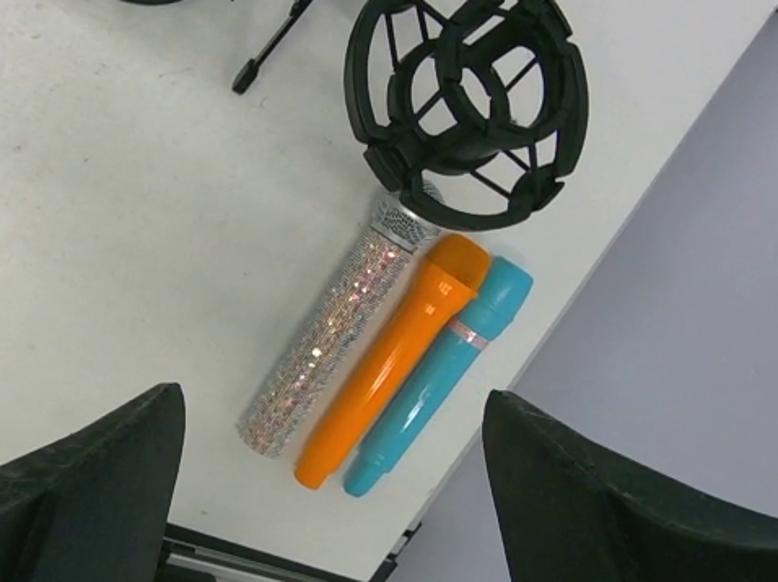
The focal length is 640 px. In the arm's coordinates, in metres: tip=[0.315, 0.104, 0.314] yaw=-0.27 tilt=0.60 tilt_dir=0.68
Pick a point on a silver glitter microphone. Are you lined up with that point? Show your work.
Silver glitter microphone: pixel (375, 262)
Spot straight below the gripper: (164, 172)
Offset right in the image ≈ 0.137 m
Offset up in the image ≈ -0.067 m
Image right, in the arm's axes = (cos(yaw), sin(yaw)) = (cos(-0.27), sin(-0.27)) = (0.964, -0.267)
Image up, in the arm's axes = (-sin(yaw), cos(yaw)) = (0.267, 0.964)
Move = offset right · image right + offset up · image up = 0.137 · (0.964, -0.267) + (-0.067) · (0.267, 0.964) = (0.114, -0.101) m
Goal = tip + move = (0.315, 0.104) + (0.114, -0.101) = (0.429, 0.003) m
Distance to move = √(0.114² + (-0.101)²) = 0.152 m
Lined up (within 0.02 m)? 0.152 ≥ 0.02, so no
